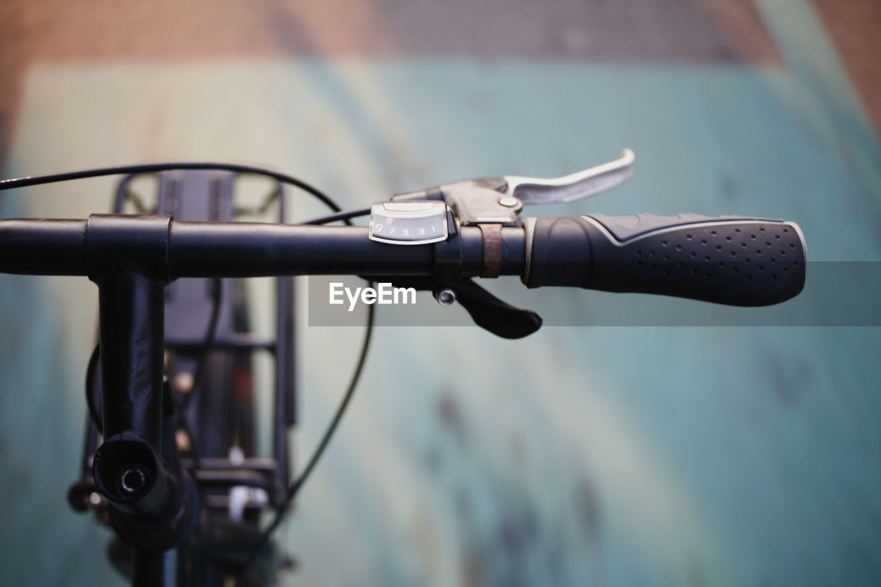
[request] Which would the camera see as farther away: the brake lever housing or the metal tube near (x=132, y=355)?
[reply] The farther one is the brake lever housing.
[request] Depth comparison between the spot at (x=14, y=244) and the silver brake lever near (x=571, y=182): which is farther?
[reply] The silver brake lever near (x=571, y=182) is more distant.
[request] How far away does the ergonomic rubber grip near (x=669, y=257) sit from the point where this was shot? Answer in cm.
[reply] It's about 33.4 centimetres away.
